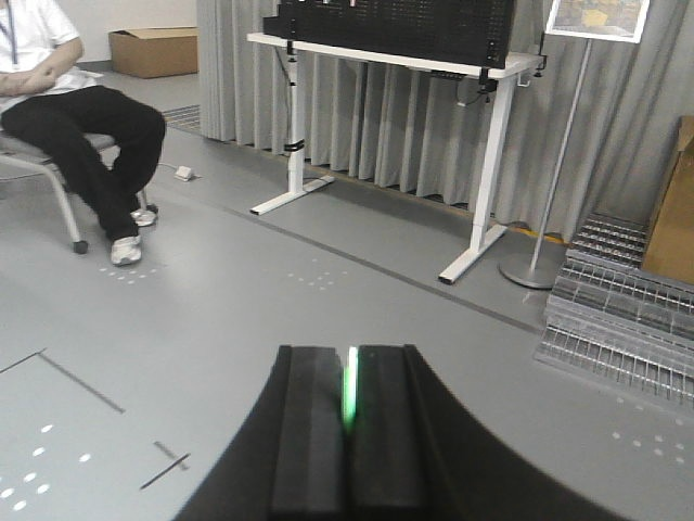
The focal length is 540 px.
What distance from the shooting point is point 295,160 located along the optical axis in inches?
108.56

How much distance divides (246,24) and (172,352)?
2.243 metres

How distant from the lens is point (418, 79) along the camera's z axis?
104.60 inches

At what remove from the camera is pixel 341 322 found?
187.3 centimetres

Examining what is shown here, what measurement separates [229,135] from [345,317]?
2.101 metres

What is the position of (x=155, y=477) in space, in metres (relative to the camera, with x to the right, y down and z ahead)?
(-0.450, 0.549, 1.275)

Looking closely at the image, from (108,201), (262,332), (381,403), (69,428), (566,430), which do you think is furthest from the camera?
(108,201)

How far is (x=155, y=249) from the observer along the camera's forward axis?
2265mm

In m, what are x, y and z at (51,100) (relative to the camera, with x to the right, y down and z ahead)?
(-1.133, -0.556, 2.072)

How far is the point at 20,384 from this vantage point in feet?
4.981

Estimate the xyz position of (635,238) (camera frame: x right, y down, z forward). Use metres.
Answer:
(1.171, -0.027, 2.177)

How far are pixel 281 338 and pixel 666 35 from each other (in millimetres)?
1898

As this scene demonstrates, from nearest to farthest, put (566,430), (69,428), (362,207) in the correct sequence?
(69,428) → (566,430) → (362,207)

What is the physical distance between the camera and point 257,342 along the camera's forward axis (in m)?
1.748

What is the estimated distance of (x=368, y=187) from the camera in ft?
9.988

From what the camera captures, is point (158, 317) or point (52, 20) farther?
point (52, 20)

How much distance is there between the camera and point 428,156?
2.769 m

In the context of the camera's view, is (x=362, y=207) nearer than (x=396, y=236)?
No

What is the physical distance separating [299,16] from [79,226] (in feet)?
4.360

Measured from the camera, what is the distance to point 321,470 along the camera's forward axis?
8.2 cm

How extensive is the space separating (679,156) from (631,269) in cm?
41.6

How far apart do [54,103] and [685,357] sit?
237.4 cm

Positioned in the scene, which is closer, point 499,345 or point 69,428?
point 69,428
